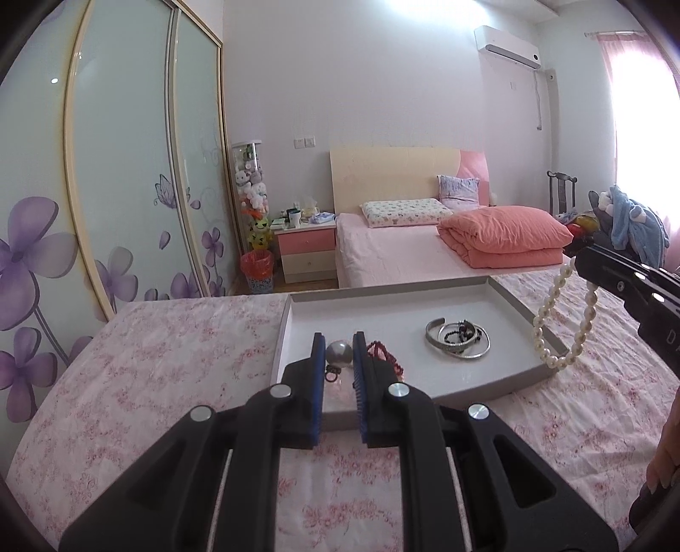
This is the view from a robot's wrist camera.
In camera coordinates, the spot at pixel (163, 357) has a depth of 29.7 cm.
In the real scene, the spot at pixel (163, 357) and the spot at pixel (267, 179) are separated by 204.5 cm, point to point.
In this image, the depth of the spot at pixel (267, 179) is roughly 207.3 cm.
